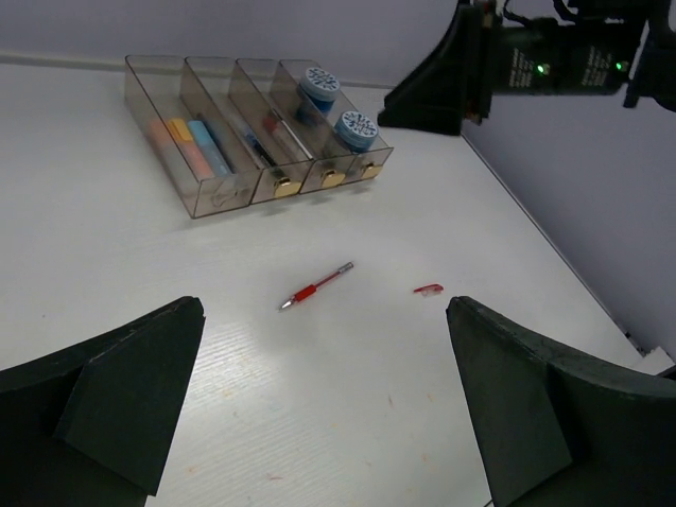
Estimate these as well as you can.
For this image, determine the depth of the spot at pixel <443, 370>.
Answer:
510 millimetres
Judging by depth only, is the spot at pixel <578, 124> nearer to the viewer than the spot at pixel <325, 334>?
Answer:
no
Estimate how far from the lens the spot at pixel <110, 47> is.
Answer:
587 millimetres
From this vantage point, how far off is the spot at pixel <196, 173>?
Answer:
514 millimetres
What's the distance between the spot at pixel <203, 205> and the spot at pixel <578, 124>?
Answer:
703 millimetres
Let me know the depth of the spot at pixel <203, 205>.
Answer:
479 millimetres
